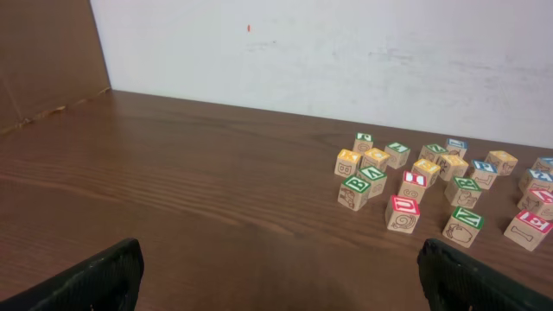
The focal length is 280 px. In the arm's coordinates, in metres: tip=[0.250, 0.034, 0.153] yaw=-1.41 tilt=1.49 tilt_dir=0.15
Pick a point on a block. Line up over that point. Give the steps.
Block: pixel (529, 228)
Spot straight below the gripper: below the picture
Gap right in the picture: about 0.297 m
Gap up in the picture: about 0.166 m
Picture right, in the arm's axes = (cos(yaw), sin(yaw)) = (cos(-1.41), sin(-1.41)) = (0.160, -0.987)
Picture up, in the arm's axes = (-sin(yaw), cos(yaw)) = (0.987, 0.160)
Move = gap right * picture right + gap up * picture up = 0.297 * (0.160, -0.987) + 0.166 * (0.987, 0.160) = (0.211, -0.267) m
Target = tip + move = (0.250, 0.034) + (0.211, -0.267) = (0.461, -0.233) m
Distance to move = sqrt(0.211^2 + (-0.267)^2) = 0.340 m
Lined up already (within 0.02 m)? 0.340 >= 0.02, so no
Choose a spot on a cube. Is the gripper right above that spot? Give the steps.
Cube: pixel (402, 214)
Spot straight below the gripper: below the picture
Gap right in the picture: about 0.153 m
Gap up in the picture: about 0.178 m
Picture right, in the arm's axes = (cos(yaw), sin(yaw)) = (cos(-1.41), sin(-1.41)) = (0.160, -0.987)
Picture up, in the arm's axes = (-sin(yaw), cos(yaw)) = (0.987, 0.160)
Move = gap right * picture right + gap up * picture up = 0.153 * (0.160, -0.987) + 0.178 * (0.987, 0.160) = (0.200, -0.123) m
Target = tip + move = (0.250, 0.034) + (0.200, -0.123) = (0.450, -0.089) m
Distance to move = sqrt(0.200^2 + (-0.123)^2) = 0.235 m
Lined up (within 0.02 m)? 0.235 >= 0.02, so no
